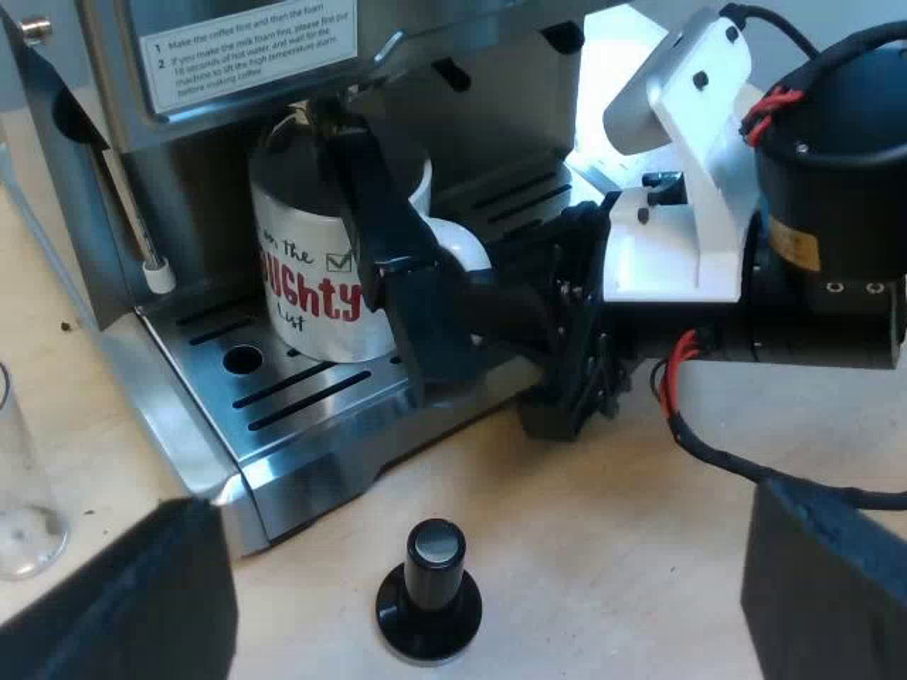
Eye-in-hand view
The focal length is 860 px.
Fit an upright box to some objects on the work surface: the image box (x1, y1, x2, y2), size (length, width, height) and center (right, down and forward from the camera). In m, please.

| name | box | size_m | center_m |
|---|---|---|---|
| black coffee tamper | [376, 518, 482, 663] | [0.048, 0.038, 0.069] | [-0.009, 0.110, 0.373] |

